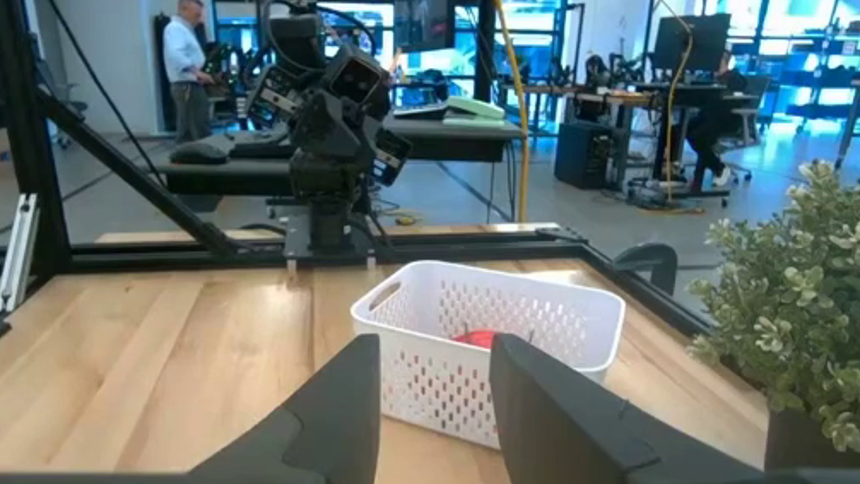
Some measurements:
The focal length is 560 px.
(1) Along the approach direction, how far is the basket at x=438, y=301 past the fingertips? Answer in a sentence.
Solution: The remaining forward travel before the fingers are even with the basket at x=438, y=301 is 39 cm.
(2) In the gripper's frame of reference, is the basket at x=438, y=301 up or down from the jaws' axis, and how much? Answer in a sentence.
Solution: For the arm to point straight at the basket at x=438, y=301, its up/down shift in the end effector's frame is 17 cm down.
